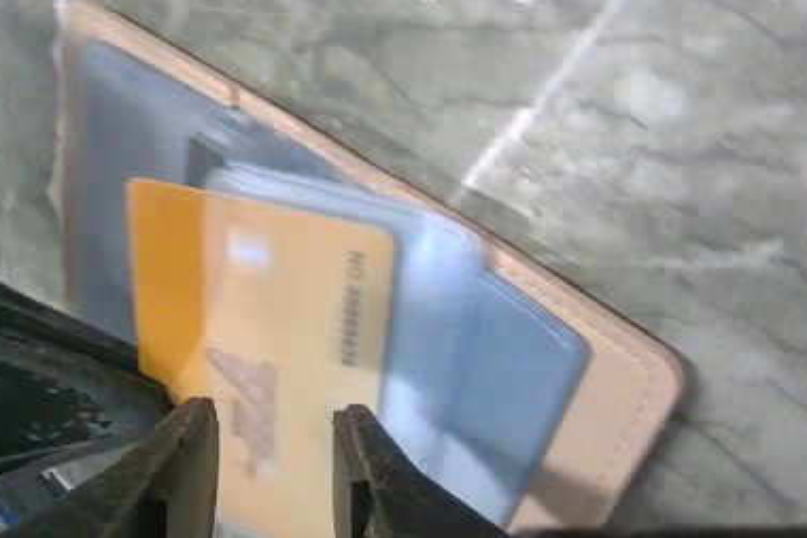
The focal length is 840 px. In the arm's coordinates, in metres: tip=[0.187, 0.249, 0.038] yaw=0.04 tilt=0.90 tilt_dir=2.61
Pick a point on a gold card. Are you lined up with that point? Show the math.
Gold card: pixel (294, 296)
Going straight down, the gripper lands at: (358, 374)
Gap right in the picture ~ -0.015 m
Gap up in the picture ~ 0.013 m
Picture right, in the arm's axes = (cos(yaw), sin(yaw)) = (cos(0.04), sin(0.04)) = (0.999, 0.040)
Picture up, in the arm's axes = (-sin(yaw), cos(yaw)) = (-0.040, 0.999)
Move = gap right * picture right + gap up * picture up = -0.015 * (0.999, 0.040) + 0.013 * (-0.040, 0.999) = (-0.016, 0.012) m
Goal = tip + move = (0.187, 0.249) + (-0.016, 0.012) = (0.171, 0.261) m
Length of the move = sqrt((-0.016)**2 + 0.012**2) = 0.02000 m
Lined up (within 0.02 m)? 0.02000 >= 0.02, so no
